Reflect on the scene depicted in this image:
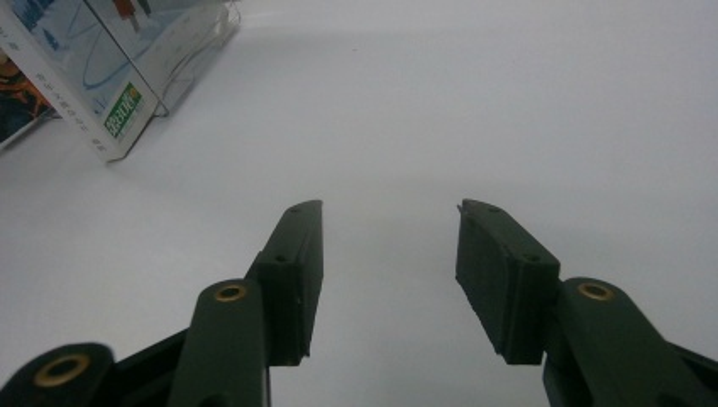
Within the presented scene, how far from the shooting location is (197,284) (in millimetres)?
189

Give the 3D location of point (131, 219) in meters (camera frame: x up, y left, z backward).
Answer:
(-0.009, 0.142, -0.229)

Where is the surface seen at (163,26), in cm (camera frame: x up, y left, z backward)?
(14.2, 15.6, -29.2)

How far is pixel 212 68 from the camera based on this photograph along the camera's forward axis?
323mm

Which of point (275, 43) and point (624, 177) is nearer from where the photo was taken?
point (624, 177)

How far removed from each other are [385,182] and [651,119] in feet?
0.479

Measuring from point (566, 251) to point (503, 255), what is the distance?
0.107 m

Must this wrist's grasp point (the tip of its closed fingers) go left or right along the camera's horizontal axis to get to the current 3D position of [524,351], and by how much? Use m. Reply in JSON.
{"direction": "right", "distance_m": 0.025}

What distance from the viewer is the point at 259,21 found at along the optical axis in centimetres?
36.3

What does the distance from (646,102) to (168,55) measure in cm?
33.8

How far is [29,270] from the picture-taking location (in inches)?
8.65

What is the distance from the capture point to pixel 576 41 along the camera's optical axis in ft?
0.815

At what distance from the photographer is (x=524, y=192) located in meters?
0.184

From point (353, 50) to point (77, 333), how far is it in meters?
0.259

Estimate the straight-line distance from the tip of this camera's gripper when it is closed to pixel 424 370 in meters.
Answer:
0.068

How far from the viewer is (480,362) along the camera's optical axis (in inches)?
5.54

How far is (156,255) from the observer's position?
0.206 meters

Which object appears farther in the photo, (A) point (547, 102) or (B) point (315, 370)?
(A) point (547, 102)

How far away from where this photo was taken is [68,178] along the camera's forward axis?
0.267 m

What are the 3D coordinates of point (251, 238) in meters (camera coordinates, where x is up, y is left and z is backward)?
(-0.018, 0.058, -0.200)

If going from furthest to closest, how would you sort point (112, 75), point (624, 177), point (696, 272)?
point (112, 75) > point (624, 177) > point (696, 272)

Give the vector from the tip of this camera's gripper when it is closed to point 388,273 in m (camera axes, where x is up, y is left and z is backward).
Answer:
(-0.026, -0.005, -0.059)

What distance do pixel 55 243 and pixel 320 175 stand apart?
173mm

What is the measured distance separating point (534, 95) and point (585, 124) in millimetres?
36

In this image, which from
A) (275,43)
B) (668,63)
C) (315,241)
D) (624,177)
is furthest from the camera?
(275,43)

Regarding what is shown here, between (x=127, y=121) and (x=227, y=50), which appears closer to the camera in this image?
(x=127, y=121)

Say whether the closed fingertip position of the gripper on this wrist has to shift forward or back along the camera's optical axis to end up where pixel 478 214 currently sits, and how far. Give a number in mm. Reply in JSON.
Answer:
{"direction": "back", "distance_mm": 20}
